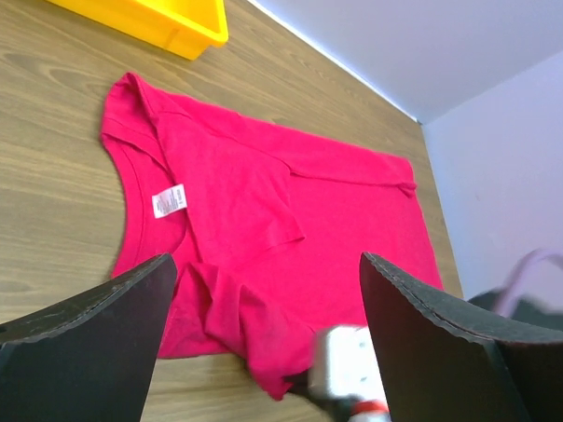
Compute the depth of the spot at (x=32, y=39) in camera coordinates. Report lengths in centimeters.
35.6 centimeters
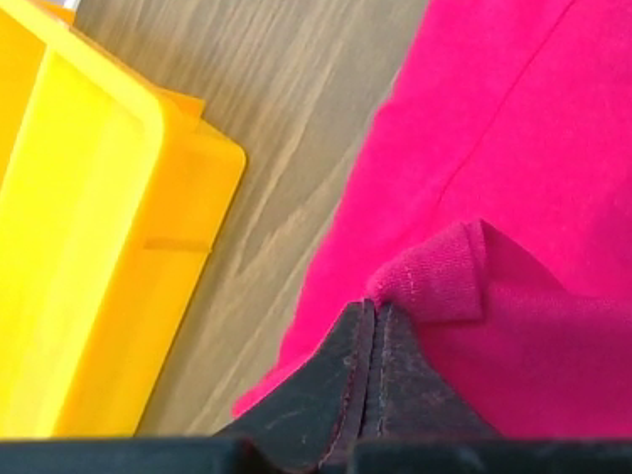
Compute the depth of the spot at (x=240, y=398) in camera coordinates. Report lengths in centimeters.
31.1 centimeters
